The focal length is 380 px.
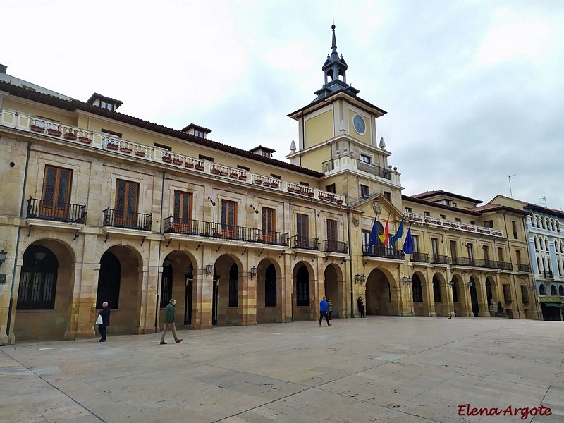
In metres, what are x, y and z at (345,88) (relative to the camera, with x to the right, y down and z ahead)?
(6.09, -11.88, 37.06)

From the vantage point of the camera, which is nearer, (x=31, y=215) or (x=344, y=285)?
(x=31, y=215)

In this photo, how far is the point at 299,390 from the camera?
6.77 m

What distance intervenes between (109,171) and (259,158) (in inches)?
424

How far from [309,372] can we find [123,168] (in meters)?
14.5

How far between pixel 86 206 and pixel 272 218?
11.2 metres

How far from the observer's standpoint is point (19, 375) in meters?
8.41

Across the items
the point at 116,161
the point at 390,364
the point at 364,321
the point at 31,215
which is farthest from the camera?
the point at 364,321

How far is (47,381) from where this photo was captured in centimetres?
776

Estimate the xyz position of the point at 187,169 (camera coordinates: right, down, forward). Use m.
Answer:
(-5.11, -2.26, 20.69)

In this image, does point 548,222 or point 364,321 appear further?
point 548,222

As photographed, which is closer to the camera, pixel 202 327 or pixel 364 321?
pixel 202 327

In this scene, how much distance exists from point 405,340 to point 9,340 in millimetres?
14677

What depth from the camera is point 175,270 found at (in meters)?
21.9

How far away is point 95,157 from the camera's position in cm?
1784

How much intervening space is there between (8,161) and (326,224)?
19.2 metres

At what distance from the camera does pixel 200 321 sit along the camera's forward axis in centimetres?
1988

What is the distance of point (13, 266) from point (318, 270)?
17447mm

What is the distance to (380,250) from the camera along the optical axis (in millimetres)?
30594

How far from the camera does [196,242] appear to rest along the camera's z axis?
66.5ft

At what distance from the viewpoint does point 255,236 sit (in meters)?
23.2

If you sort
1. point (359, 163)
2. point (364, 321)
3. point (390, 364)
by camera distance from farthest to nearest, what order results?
1. point (359, 163)
2. point (364, 321)
3. point (390, 364)

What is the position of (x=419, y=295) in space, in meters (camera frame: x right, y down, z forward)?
(12.98, 7.86, 36.12)
